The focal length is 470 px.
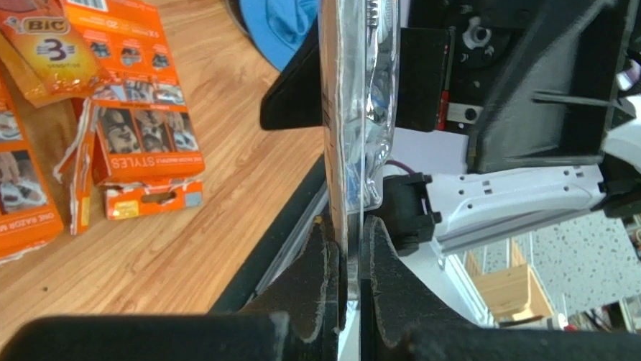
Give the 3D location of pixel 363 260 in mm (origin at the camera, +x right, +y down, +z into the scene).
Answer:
(10, 18, 105)

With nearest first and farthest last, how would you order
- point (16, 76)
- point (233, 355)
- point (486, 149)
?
point (233, 355), point (486, 149), point (16, 76)

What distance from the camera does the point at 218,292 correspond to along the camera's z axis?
0.44 meters

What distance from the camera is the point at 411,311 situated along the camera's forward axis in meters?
0.08

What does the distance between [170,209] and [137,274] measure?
2.49 inches

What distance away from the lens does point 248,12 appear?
2.016 ft

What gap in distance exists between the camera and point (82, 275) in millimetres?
349

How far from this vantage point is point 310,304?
8.0 cm

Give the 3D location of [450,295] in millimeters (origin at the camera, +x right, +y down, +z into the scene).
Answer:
(245, 217, 869)

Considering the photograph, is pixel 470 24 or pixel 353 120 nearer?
pixel 353 120

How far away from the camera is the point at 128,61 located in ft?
1.37

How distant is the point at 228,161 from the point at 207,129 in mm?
41

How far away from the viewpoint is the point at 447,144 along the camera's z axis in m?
0.84

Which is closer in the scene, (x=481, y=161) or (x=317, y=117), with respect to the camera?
(x=481, y=161)

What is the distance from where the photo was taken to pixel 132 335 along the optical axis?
3.4 cm

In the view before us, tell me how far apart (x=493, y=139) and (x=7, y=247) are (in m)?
0.29

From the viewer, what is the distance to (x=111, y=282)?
364 mm

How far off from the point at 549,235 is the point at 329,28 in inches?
99.59

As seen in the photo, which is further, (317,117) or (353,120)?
(317,117)

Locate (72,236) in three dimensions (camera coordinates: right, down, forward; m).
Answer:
(-0.179, 0.041, 0.353)

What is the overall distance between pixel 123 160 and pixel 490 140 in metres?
0.32

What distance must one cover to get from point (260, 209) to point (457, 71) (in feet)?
1.13

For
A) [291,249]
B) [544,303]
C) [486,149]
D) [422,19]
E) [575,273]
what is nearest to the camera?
[486,149]
